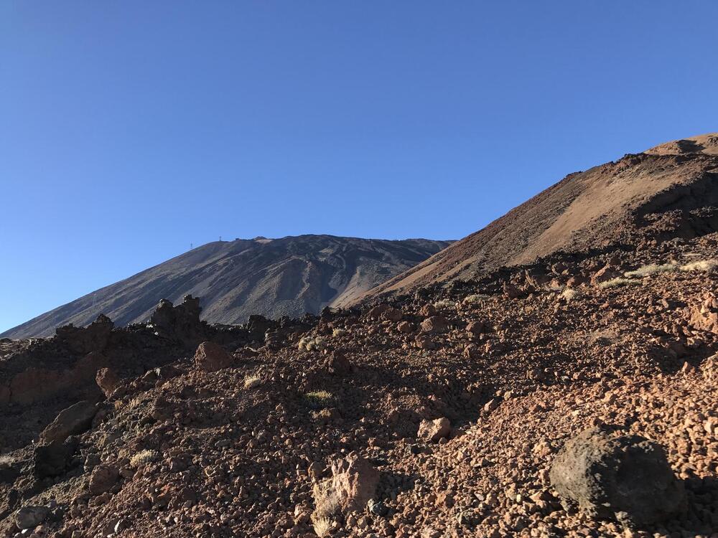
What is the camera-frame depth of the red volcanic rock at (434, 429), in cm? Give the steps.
Opposite edges: (418, 429), (451, 429)
Actual size parallel to the image plane ≈ 38.3 cm
Size in pixels = 451 - 418 = 33 px
Focal length ≈ 510 px
Depth = focal length × actual size / size in pixels = 510 × 38.3 / 33 = 591.9 cm
